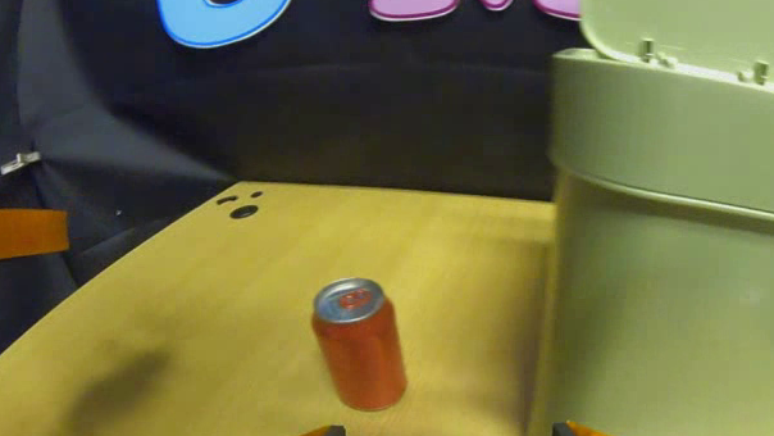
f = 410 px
the wooden desktop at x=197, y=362 range from camera (centimeters): 38
grip width for the red pop can (centimeters): 6
true distance the red pop can at x=359, y=345 to the pale green bin at x=711, y=299 (centimeters): 23
measured depth of the pale green bin (centimeters): 13
